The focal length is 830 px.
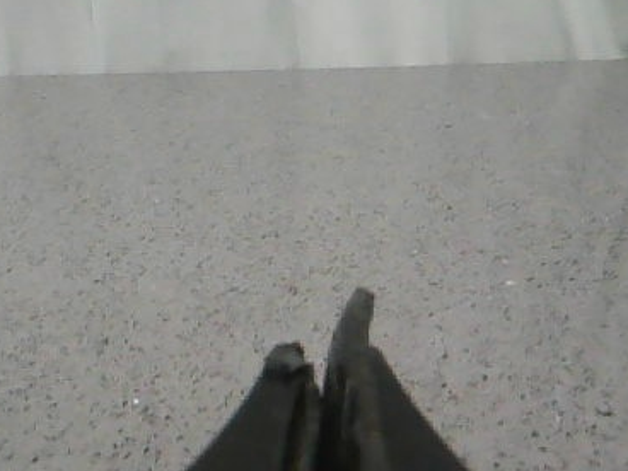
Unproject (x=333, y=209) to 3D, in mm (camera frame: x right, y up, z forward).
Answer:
(11, 15, 477)

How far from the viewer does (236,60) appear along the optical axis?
77.5cm

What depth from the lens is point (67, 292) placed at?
39.8 centimetres

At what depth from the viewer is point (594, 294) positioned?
0.38 meters

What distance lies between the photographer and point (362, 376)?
0.11 meters

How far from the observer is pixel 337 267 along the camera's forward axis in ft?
1.35

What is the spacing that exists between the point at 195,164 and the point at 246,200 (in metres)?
0.07

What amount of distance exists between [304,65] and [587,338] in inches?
19.56

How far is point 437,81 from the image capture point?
2.385 feet

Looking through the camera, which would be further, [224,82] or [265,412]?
[224,82]

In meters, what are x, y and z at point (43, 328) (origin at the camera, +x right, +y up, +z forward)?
(-0.118, -0.040, 0.370)

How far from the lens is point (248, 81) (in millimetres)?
749

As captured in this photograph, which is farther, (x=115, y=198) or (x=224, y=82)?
(x=224, y=82)

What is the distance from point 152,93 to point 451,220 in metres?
0.36

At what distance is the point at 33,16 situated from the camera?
0.76 meters

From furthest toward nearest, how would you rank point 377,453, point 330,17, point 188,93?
point 330,17 > point 188,93 > point 377,453

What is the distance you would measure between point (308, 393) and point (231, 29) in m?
0.69

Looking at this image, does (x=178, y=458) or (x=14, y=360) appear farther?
(x=14, y=360)

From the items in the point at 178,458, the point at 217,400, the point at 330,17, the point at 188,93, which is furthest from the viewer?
the point at 330,17

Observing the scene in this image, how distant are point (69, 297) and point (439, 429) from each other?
191 mm

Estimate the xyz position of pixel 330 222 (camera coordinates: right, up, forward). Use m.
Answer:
(0.009, 0.007, 0.460)

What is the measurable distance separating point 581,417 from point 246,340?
0.447 ft

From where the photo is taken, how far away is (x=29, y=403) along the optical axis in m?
0.32
